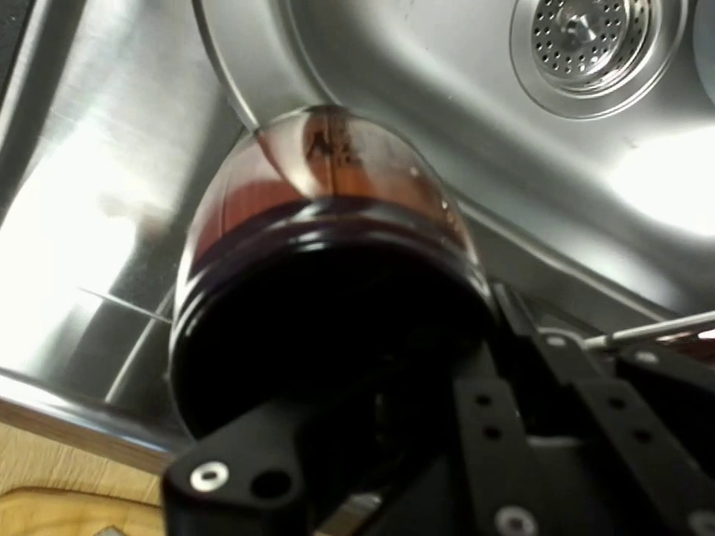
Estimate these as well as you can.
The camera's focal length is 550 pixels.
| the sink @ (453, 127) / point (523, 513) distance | 32.0 cm |
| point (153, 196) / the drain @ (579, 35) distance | 28.3 cm |
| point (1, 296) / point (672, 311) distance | 33.6 cm |
